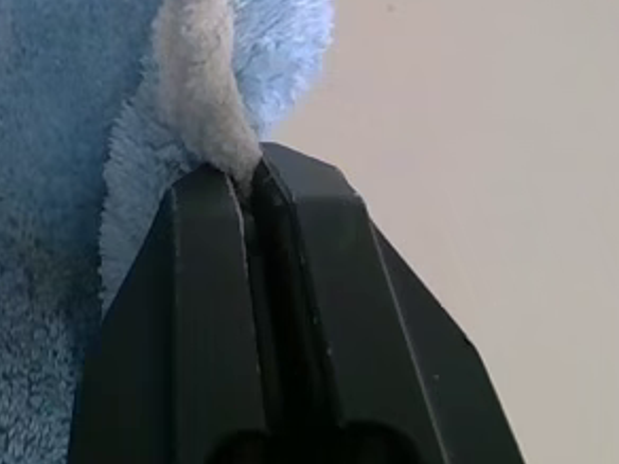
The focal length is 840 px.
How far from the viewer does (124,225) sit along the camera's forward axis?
0.092 meters

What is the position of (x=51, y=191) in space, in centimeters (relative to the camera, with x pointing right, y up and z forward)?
(-3.0, 0.5, 9.6)

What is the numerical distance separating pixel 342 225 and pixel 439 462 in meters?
0.022

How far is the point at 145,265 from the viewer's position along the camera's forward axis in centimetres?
7.2

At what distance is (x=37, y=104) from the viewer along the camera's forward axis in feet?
0.316

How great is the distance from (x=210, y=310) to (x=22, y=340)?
3.5 centimetres

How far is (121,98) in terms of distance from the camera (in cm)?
10.5

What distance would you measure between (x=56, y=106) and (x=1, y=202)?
1.5 cm

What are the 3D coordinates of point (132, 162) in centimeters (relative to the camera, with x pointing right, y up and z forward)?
(-1.9, 0.8, 9.1)

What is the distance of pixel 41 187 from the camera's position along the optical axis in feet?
0.313

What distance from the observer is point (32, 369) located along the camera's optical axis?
91 mm

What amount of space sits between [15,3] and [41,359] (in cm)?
4.2

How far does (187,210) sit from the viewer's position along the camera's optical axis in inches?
2.96

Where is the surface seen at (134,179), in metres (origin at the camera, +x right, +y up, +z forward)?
(-0.019, 0.006, 0.090)

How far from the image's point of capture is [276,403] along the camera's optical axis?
0.066 metres

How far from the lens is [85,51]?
10.2 cm
